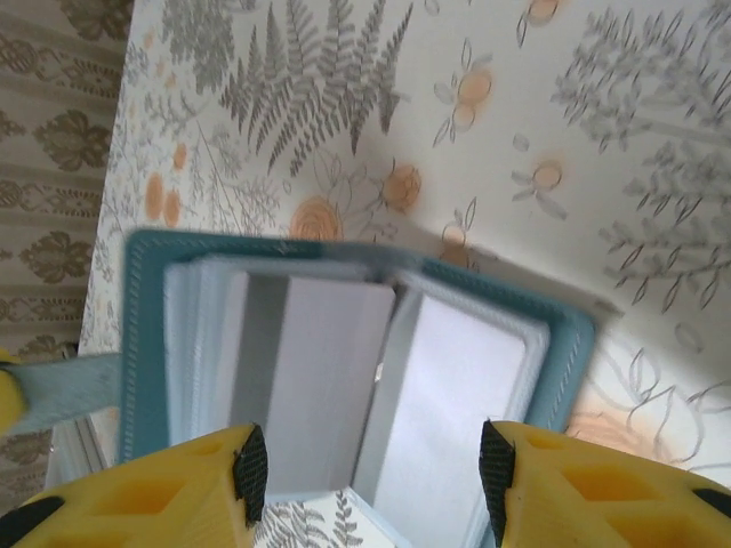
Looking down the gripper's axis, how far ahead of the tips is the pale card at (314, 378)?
51 millimeters
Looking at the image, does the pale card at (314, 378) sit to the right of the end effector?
Nope
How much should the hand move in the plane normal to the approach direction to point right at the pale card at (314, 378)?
Left: 19 millimeters, then down: 23 millimeters
